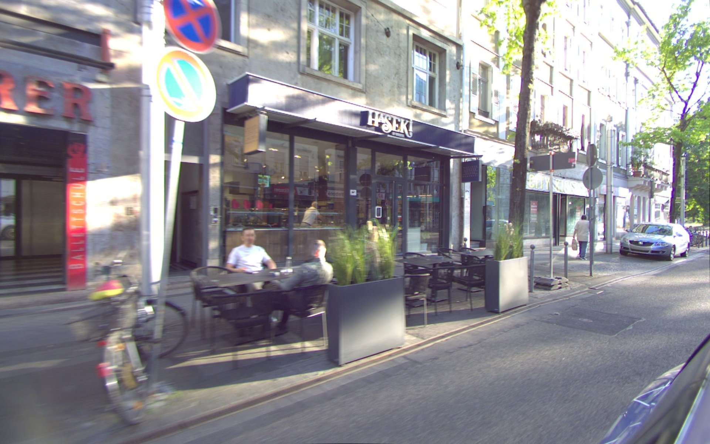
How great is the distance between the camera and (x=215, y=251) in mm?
8026

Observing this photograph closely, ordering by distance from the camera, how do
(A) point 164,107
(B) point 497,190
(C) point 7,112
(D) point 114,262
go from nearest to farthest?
(A) point 164,107 < (D) point 114,262 < (C) point 7,112 < (B) point 497,190

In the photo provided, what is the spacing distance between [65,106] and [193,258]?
404cm

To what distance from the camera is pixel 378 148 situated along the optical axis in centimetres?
1143

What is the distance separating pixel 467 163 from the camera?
42.1ft

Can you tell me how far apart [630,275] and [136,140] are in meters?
12.4

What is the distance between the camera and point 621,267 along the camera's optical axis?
11817 millimetres

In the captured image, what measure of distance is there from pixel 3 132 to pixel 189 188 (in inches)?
141

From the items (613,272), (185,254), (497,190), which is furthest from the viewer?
(497,190)

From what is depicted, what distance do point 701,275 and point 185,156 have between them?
13646 mm

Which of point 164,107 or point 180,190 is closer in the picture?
point 164,107

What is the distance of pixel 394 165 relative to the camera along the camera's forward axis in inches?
618

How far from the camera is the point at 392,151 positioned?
11.8 m

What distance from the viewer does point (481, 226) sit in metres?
16.8

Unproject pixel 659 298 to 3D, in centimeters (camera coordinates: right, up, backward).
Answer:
(611, -152, -724)

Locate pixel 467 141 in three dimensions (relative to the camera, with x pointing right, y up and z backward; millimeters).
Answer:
(3908, 2460, -12273)

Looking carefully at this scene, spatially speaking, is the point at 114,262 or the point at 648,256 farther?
the point at 648,256

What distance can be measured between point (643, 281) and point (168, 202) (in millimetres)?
12956

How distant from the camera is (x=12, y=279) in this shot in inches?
285

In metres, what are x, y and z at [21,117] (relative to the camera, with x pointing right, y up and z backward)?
(-5.36, 1.57, -5.99)

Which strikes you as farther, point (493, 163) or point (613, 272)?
point (493, 163)

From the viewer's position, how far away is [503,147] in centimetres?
1549

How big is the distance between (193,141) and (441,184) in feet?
29.2
